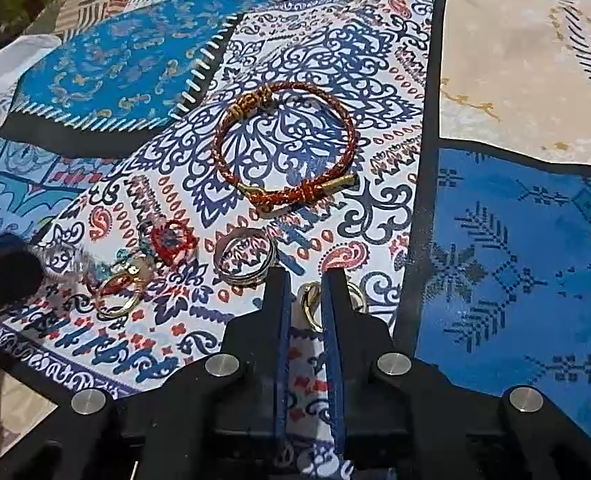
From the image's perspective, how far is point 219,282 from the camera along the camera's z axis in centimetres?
14.7

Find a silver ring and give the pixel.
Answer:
(246,256)

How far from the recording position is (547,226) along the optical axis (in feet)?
0.44

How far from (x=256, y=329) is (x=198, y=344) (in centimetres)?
4.3

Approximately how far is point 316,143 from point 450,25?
12.8 centimetres

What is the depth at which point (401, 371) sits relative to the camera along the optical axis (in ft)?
0.26

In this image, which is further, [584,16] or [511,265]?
[584,16]

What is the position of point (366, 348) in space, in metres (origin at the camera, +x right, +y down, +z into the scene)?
(0.015, 0.023, 0.089)

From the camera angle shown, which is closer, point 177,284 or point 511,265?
point 511,265

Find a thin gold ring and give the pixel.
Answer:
(310, 302)

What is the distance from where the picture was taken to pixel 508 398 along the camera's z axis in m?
0.07

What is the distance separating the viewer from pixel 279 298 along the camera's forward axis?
10.5 centimetres

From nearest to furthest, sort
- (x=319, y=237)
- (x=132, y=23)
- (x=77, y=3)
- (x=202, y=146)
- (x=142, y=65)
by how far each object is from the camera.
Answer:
(x=319, y=237) < (x=202, y=146) < (x=142, y=65) < (x=132, y=23) < (x=77, y=3)

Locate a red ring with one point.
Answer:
(173, 239)

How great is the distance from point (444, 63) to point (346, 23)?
58mm

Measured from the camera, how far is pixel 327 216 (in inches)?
5.98

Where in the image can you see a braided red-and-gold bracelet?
[287, 149]

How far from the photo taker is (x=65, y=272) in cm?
16.5

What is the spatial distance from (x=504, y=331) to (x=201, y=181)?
127 mm

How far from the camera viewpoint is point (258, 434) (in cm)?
6.9

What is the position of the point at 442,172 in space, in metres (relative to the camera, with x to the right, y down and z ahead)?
(0.055, -0.024, 0.151)
